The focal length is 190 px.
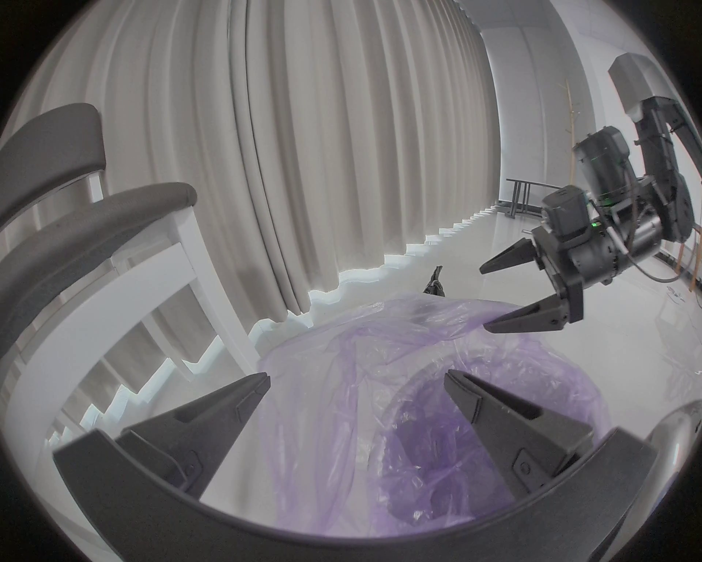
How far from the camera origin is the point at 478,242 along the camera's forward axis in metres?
1.072

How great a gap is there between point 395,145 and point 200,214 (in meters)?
0.765

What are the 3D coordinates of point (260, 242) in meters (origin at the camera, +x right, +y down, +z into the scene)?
(-0.246, -0.109, 0.485)

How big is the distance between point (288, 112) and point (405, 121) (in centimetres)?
59.6

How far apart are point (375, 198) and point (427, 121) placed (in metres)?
0.648

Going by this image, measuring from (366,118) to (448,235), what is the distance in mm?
975

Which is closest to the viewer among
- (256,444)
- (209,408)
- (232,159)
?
(209,408)

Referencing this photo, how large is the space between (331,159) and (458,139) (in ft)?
3.504

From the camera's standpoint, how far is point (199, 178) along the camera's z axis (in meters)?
0.362

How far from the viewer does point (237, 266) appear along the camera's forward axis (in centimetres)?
51.5

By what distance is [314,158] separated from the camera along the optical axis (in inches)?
20.67

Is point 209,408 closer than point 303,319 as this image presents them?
Yes

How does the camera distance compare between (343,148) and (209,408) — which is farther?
(343,148)

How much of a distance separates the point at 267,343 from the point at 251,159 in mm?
533

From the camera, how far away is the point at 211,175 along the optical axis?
384 mm

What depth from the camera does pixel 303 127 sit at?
0.465m

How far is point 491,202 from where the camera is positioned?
1.837m

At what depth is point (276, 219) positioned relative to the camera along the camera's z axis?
18.73 inches

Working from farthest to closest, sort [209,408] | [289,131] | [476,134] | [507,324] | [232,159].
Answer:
[476,134]
[289,131]
[232,159]
[507,324]
[209,408]

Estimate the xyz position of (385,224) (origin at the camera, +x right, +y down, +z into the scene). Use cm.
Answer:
(16.3, -26.5, 84.9)

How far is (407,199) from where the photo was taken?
2.980 feet

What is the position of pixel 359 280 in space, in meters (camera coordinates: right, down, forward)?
(0.042, -0.006, 0.841)
